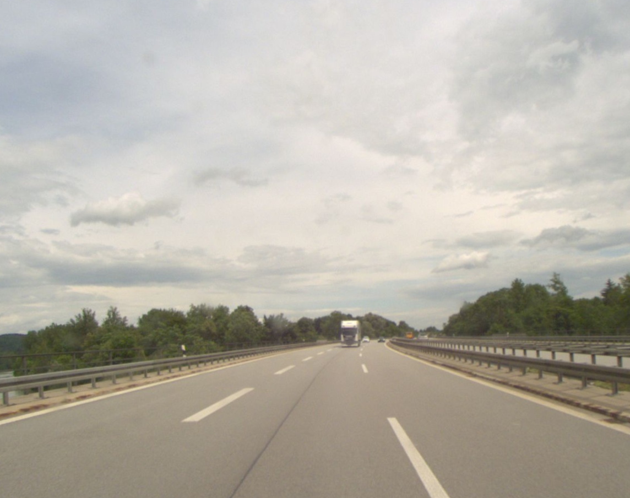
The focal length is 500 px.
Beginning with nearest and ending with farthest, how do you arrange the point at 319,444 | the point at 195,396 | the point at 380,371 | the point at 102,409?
the point at 319,444, the point at 102,409, the point at 195,396, the point at 380,371

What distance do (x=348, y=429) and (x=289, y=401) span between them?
4.31 metres

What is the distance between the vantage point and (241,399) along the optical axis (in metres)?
12.9

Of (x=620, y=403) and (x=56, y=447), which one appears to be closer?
(x=56, y=447)

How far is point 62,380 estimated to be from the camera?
13.1m

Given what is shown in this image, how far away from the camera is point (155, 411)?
11.1 metres

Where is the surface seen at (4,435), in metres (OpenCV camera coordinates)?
(-5.49, 3.33, 8.71)

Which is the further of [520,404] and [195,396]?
[195,396]

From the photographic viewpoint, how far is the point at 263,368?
24827mm

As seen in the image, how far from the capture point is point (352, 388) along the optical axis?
1477 cm

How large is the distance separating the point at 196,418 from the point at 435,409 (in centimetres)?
503

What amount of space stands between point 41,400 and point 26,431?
13.0 ft

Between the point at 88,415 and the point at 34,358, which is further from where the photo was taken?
the point at 34,358

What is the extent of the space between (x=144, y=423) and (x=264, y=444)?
3.35 meters

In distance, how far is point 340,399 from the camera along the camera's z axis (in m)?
12.2

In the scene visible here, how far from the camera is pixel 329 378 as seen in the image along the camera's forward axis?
1862 cm

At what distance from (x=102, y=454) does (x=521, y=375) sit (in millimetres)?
12351

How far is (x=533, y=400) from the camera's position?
10.8 metres

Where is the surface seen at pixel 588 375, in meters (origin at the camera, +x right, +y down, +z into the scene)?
(5.84, 2.69, 10.07)

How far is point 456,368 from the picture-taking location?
67.7 ft

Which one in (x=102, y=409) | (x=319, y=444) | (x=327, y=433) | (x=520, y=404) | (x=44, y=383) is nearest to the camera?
(x=319, y=444)

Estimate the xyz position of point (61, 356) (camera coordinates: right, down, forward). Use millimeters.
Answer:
(-7744, 3367, 15430)

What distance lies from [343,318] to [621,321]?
43.5 meters
